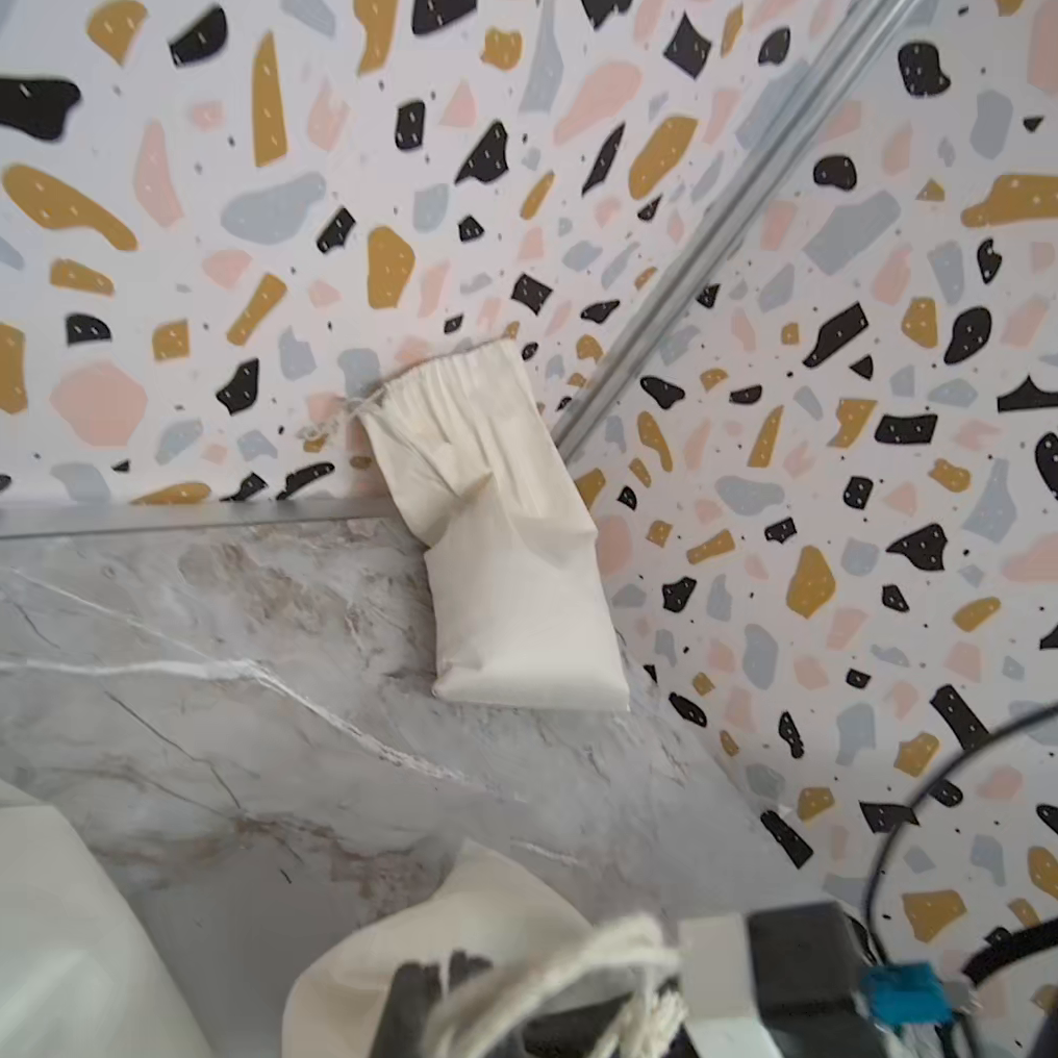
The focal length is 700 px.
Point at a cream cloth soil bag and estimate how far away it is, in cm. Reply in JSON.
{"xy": [477, 477], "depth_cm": 58.4}
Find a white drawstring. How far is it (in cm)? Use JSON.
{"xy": [498, 998], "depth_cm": 8.1}
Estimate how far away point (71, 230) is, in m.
0.35
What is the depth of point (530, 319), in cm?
61.9
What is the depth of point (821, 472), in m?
0.65
